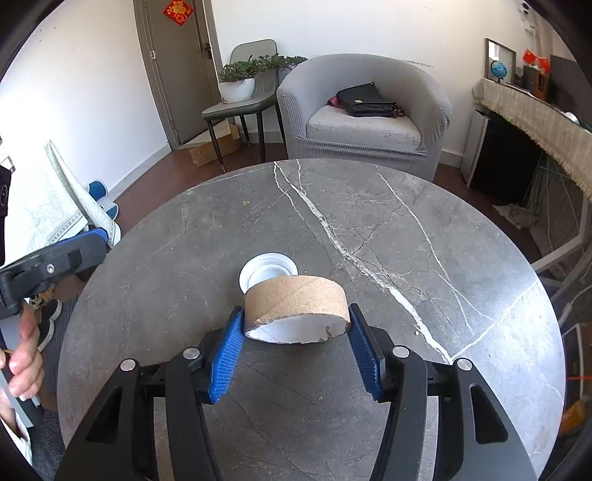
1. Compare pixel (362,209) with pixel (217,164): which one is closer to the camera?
pixel (362,209)
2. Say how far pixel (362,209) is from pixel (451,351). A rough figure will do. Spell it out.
fifteen centimetres
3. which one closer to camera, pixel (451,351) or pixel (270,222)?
pixel (451,351)
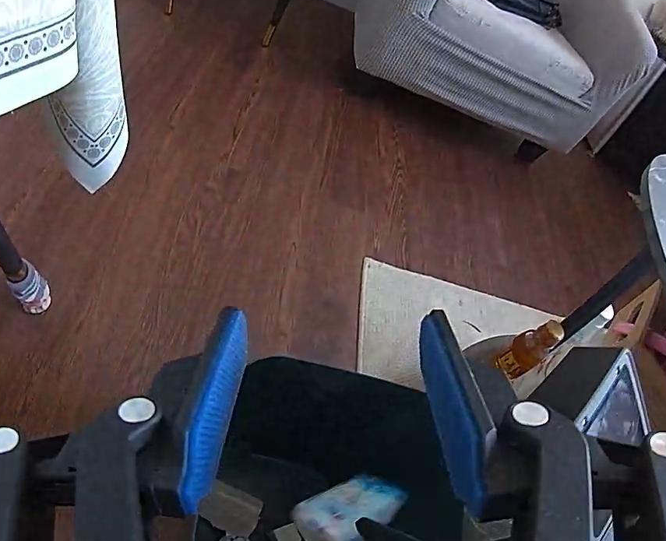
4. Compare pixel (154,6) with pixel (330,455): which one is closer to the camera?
pixel (330,455)
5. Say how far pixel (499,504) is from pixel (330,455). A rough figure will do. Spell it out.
fifty-six centimetres
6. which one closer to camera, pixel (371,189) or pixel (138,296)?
pixel (138,296)
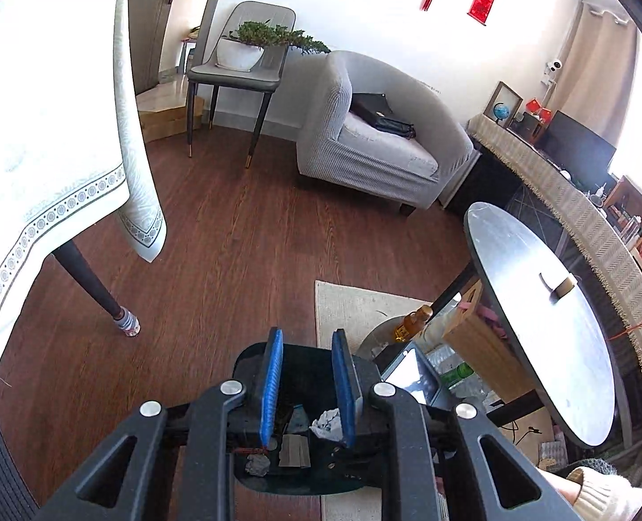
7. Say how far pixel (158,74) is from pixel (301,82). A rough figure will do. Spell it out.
one hundred sixty-seven centimetres
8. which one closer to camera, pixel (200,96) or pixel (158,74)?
pixel (200,96)
